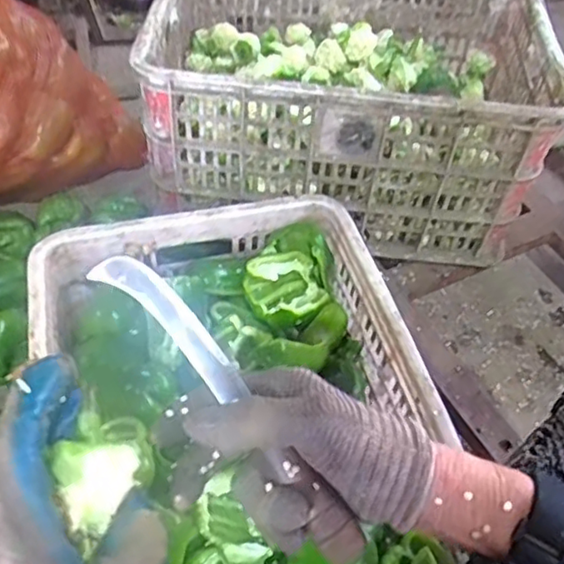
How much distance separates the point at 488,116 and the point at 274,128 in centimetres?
24.9

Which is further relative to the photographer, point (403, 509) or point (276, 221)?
point (276, 221)

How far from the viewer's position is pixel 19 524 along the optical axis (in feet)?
0.824

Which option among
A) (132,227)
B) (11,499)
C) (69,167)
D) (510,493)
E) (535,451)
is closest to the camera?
(11,499)

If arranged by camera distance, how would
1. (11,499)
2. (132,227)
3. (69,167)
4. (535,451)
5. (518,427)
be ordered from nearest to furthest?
1. (11,499)
2. (535,451)
3. (132,227)
4. (518,427)
5. (69,167)

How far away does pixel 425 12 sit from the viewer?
0.932 meters

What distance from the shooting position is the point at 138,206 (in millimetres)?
1002

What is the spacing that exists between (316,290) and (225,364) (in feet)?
1.278

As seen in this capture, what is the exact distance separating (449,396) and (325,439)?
51.9cm

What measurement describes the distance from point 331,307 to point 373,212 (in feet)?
0.589

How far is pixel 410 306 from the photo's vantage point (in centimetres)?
84.1

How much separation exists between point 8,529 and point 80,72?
857 mm

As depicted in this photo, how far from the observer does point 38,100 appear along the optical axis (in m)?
0.915

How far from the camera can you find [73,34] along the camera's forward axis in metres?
1.227

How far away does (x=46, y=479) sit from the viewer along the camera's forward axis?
269 millimetres

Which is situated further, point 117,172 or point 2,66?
point 117,172

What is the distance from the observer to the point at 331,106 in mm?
715

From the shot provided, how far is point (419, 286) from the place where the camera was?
88.7cm

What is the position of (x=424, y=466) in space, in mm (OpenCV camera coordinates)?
(71, 92, 314)

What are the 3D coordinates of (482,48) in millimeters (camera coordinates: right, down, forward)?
(310, -361, 958)

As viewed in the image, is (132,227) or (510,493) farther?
(132,227)

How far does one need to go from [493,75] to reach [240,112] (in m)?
0.457

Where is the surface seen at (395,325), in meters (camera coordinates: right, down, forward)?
(0.115, 0.044, 0.635)
